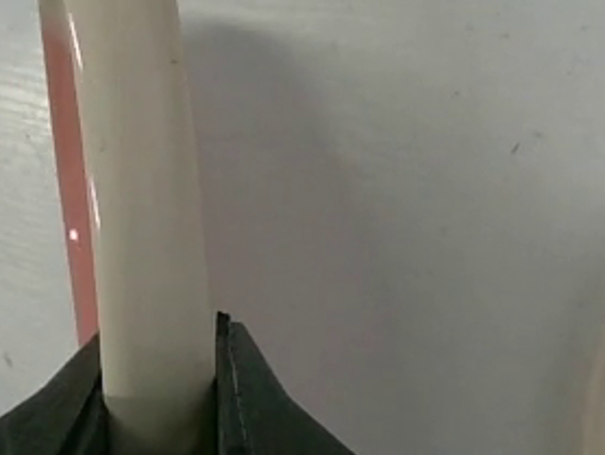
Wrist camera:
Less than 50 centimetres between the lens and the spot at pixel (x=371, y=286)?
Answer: yes
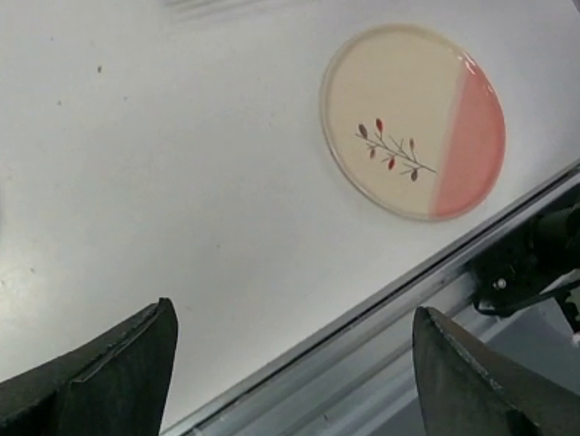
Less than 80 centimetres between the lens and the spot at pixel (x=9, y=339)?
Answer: yes
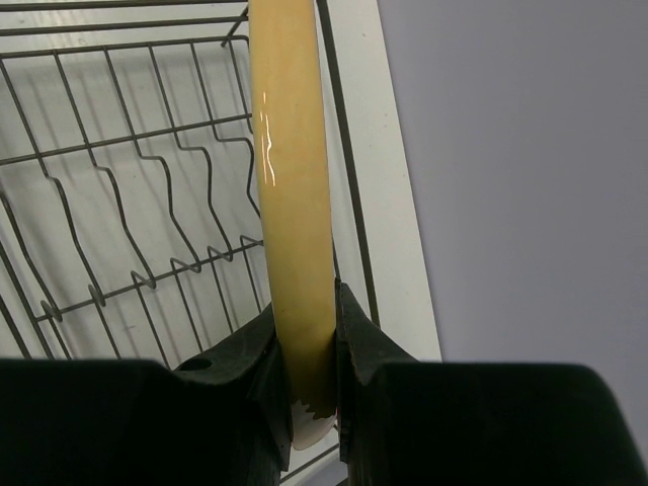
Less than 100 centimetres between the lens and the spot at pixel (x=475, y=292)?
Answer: yes
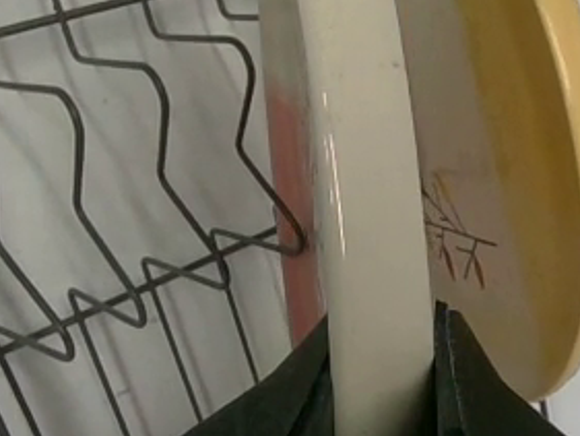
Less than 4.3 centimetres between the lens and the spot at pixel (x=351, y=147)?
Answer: no
